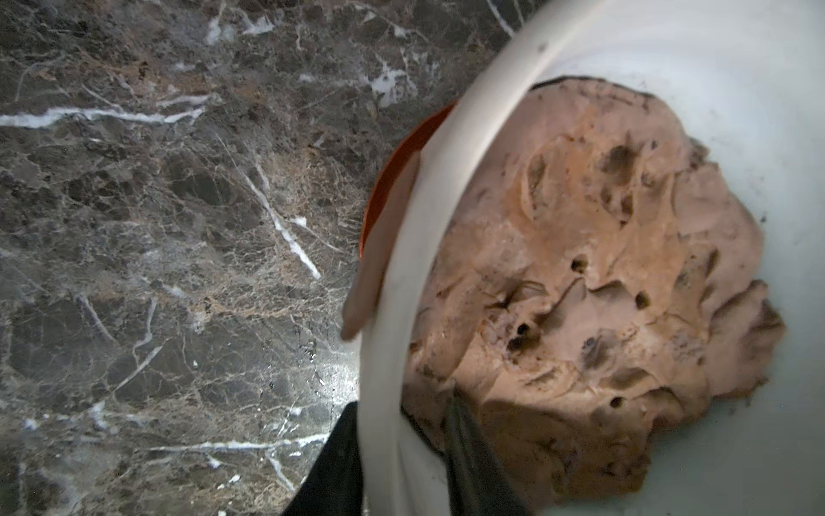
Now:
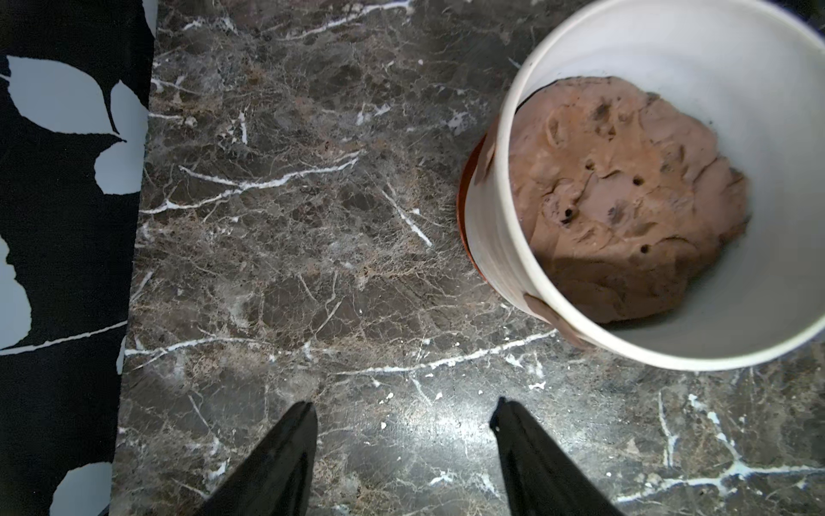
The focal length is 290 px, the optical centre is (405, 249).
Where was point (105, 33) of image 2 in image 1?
out of view
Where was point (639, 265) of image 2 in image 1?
[602, 427]
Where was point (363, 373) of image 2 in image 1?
[195, 449]
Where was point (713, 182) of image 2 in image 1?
[738, 321]
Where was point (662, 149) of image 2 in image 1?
[687, 249]
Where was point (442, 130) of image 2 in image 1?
[360, 94]
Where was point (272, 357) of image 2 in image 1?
[32, 423]
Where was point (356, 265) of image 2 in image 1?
[192, 292]
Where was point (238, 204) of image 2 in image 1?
out of view
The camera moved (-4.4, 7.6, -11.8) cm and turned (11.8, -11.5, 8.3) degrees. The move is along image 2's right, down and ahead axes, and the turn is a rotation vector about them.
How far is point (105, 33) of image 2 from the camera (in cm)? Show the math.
Same point in image 1: out of view, so can't triangulate
Depth by eye: about 35.6 cm
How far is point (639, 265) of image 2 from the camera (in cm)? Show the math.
Same point in image 1: (602, 427)
Lens distortion: small, but non-square pixels can throw off triangulation
Depth by eye: about 21.5 cm
